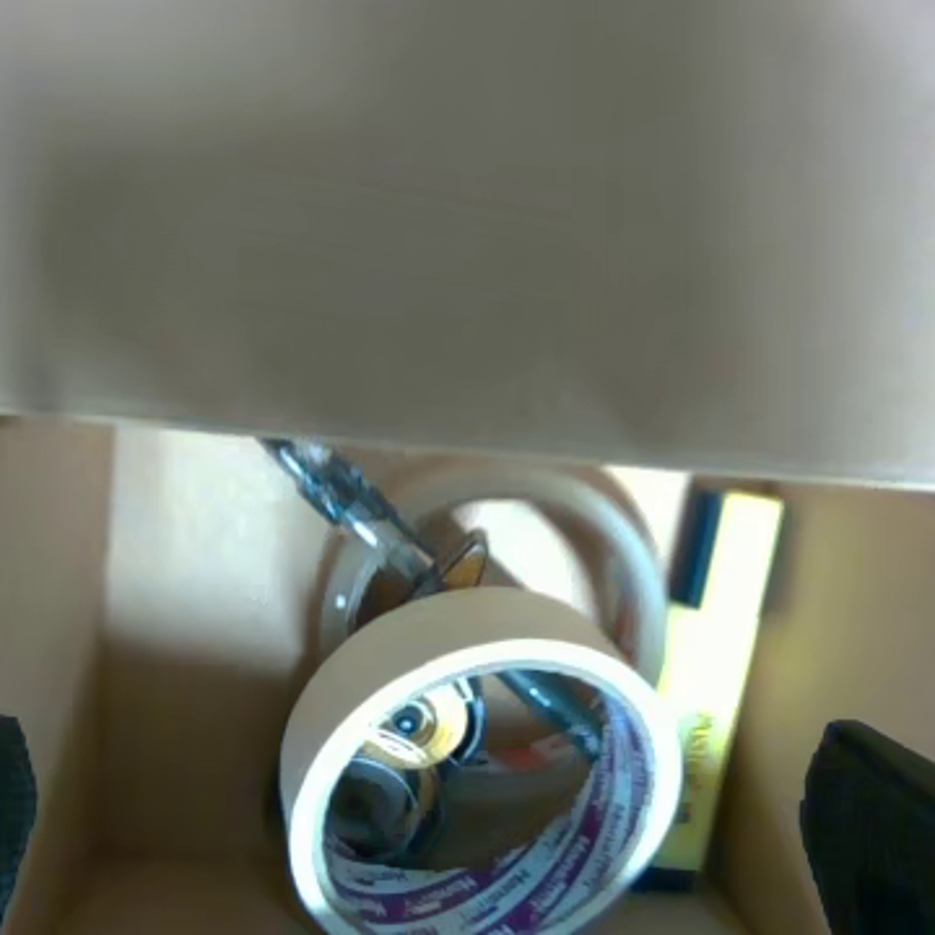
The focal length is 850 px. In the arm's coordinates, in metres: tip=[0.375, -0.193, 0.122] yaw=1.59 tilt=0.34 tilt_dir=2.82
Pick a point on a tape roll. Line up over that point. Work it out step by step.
Tape roll: pixel (461, 635)
Going straight down, the gripper lands at: (352, 539)
Error right in the picture ≈ 0.021 m
Error up in the picture ≈ -0.011 m
Picture right, in the arm's axes = (cos(yaw), sin(yaw)) = (cos(1.59), sin(1.59)) = (-0.019, 1.000)
Picture up, in the arm's axes = (-sin(yaw), cos(yaw)) = (-1.000, -0.019)
Move = error right × picture right + error up × picture up = 0.021 × (-0.019, 1.000) + (-0.011) × (-1.000, -0.019) = (0.011, 0.021) m
Goal = tip + move = (0.375, -0.193) + (0.011, 0.021) = (0.386, -0.172) m
Distance to move = √(0.011² + 0.021²) = 0.024 m
Lined up before moving (within 0.02 m)? 0.024 ≥ 0.02, so no
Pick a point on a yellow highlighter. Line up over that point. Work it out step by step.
Yellow highlighter: pixel (720, 583)
Going straight down, the gripper lands at: (352, 539)
Error right in the picture ≈ 0.098 m
Error up in the picture ≈ -0.013 m
Picture right, in the arm's axes = (cos(yaw), sin(yaw)) = (cos(1.59), sin(1.59)) = (-0.019, 1.000)
Picture up, in the arm's axes = (-sin(yaw), cos(yaw)) = (-1.000, -0.019)
Move = error right × picture right + error up × picture up = 0.098 × (-0.019, 1.000) + (-0.013) × (-1.000, -0.019) = (0.011, 0.098) m
Goal = tip + move = (0.375, -0.193) + (0.011, 0.098) = (0.386, -0.095) m
Distance to move = √(0.011² + 0.098²) = 0.099 m
Lined up before moving (within 0.02 m)? 0.099 ≥ 0.02, so no
